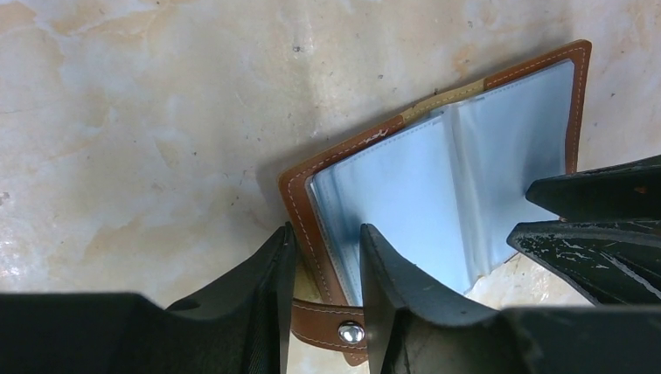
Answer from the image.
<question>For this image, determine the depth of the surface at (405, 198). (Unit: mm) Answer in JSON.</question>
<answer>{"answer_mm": 160}</answer>
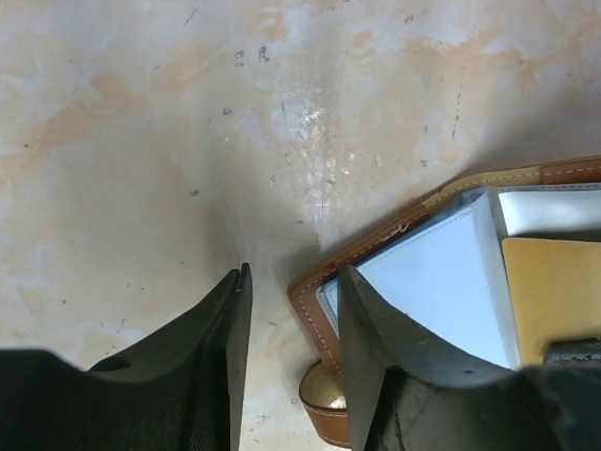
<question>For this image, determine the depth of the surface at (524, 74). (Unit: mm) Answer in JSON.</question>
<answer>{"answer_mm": 159}</answer>
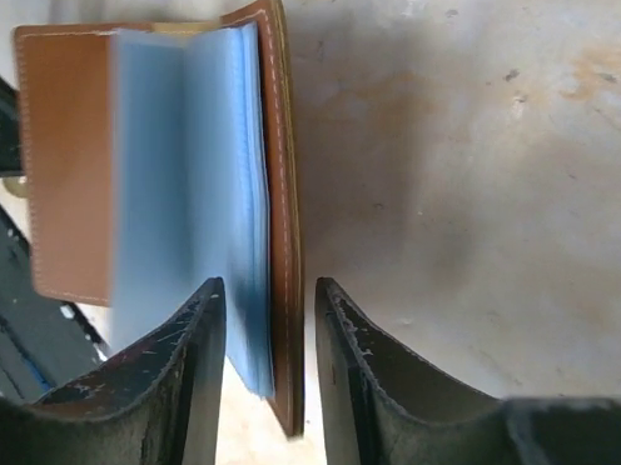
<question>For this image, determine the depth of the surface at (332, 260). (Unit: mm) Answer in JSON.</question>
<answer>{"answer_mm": 167}</answer>
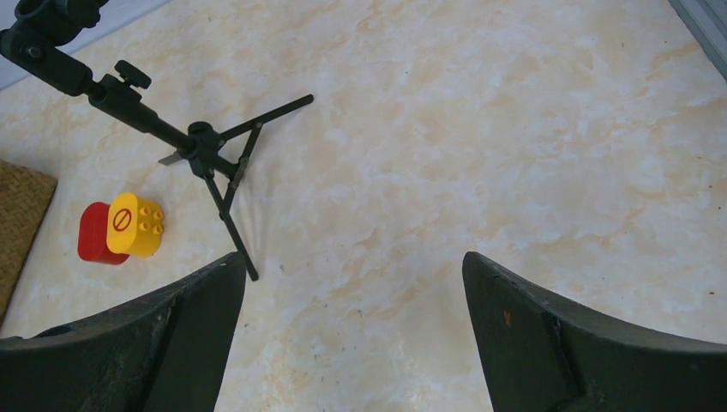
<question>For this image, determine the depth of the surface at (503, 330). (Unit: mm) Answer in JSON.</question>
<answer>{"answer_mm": 107}</answer>
